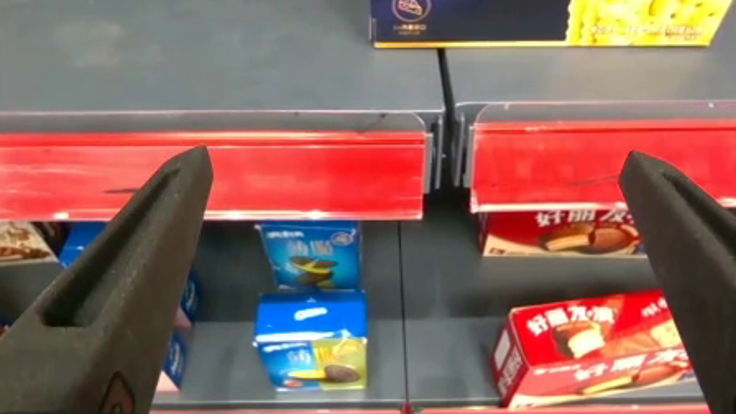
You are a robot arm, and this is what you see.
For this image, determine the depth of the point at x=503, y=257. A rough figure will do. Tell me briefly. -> Around 66 centimetres.
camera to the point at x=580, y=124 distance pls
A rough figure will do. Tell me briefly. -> Close to 22 centimetres.
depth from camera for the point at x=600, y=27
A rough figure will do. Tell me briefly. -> 23 centimetres from the camera.
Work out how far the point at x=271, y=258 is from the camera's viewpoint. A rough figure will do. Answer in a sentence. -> The camera is 56 centimetres from the point at x=271, y=258.
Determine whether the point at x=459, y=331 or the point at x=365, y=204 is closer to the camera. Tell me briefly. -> Looks like the point at x=365, y=204.
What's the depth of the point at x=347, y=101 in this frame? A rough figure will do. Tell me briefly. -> 22 centimetres.
